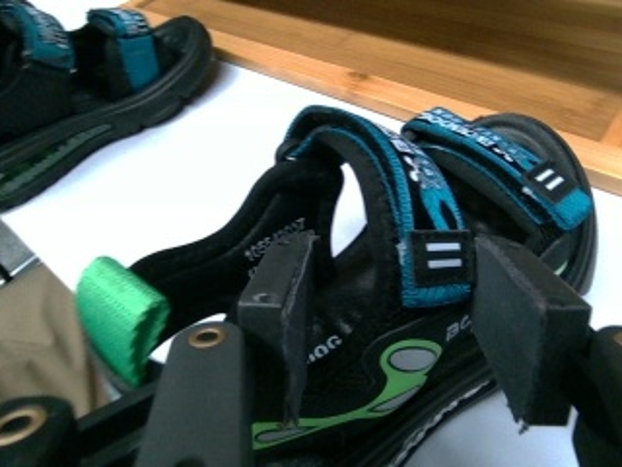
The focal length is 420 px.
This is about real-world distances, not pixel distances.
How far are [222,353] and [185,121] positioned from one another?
0.843 ft

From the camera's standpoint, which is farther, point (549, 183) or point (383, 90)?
point (383, 90)

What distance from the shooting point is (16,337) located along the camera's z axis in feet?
1.16

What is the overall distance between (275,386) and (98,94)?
27.5cm

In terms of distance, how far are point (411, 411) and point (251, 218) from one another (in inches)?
2.88

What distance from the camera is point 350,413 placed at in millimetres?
105

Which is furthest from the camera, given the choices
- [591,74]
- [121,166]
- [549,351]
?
[121,166]

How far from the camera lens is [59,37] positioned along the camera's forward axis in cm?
25.2

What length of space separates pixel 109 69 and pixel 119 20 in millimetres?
29

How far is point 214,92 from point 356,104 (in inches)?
4.35

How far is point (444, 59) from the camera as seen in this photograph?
0.861ft

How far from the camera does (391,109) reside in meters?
0.24

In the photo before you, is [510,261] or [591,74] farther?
[591,74]

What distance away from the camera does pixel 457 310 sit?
89 millimetres

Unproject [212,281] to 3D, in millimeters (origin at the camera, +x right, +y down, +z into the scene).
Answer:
(-28, 14, 127)

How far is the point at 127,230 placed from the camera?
0.783ft

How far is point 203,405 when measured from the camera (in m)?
0.05

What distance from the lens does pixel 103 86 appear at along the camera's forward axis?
286mm

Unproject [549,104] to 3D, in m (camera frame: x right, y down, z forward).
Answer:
(0.128, -0.070, 0.216)

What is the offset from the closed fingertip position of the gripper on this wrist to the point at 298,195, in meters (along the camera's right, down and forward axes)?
(-0.023, -0.017, 0.007)

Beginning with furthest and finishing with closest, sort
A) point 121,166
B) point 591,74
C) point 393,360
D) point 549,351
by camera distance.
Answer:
point 121,166
point 591,74
point 393,360
point 549,351

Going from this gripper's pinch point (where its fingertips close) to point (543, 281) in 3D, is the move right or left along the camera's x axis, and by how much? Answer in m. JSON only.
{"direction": "right", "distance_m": 0.020}

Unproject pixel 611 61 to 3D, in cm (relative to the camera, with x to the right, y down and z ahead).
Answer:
(17.3, -9.9, 22.6)

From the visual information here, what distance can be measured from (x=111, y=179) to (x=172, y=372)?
0.24m

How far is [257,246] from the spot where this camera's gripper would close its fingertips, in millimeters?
37

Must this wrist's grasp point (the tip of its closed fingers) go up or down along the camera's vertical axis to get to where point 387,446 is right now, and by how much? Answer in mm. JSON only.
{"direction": "down", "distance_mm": 56}

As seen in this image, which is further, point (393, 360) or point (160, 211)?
point (160, 211)
